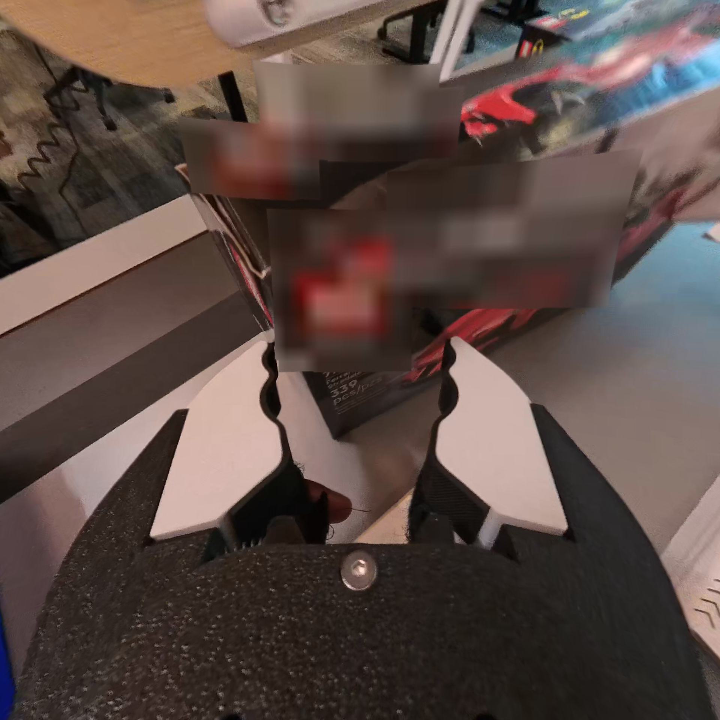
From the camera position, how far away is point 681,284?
0.240 metres

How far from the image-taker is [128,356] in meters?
0.223

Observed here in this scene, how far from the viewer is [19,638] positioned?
0.149m

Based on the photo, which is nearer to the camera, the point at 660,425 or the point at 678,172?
the point at 678,172

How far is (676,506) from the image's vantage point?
16.8cm

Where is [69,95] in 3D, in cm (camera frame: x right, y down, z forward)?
(-179.2, -163.2, 186.7)

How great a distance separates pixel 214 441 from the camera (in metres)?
0.079

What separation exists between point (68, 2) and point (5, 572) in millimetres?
252

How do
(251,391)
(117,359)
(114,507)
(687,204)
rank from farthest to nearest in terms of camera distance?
(117,359), (687,204), (251,391), (114,507)

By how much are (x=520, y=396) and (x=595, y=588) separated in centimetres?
5.0

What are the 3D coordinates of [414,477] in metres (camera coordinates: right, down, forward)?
(0.032, 0.070, 0.179)

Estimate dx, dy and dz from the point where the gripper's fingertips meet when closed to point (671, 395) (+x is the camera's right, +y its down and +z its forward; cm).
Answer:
(20.3, 3.2, 5.3)

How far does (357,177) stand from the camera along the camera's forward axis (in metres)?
0.089

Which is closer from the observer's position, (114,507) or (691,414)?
(114,507)

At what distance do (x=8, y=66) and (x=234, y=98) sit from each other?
2127 mm

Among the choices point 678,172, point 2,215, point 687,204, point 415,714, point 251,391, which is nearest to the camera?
point 415,714

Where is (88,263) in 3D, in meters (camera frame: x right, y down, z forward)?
(-0.241, -0.086, 0.268)

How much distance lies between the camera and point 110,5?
87mm

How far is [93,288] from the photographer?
0.832 feet

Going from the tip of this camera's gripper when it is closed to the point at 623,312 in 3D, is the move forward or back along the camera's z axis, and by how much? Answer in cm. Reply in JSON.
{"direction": "forward", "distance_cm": 8.4}

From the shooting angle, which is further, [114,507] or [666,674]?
[114,507]

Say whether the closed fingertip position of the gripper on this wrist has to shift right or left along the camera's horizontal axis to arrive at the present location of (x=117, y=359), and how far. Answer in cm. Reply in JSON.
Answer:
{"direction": "left", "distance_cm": 17.8}

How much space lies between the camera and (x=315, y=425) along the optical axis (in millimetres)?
195

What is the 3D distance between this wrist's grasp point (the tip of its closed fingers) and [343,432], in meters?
0.070

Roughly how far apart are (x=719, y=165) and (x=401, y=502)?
231mm

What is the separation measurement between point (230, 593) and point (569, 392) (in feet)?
0.728

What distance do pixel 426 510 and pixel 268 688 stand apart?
0.465 feet
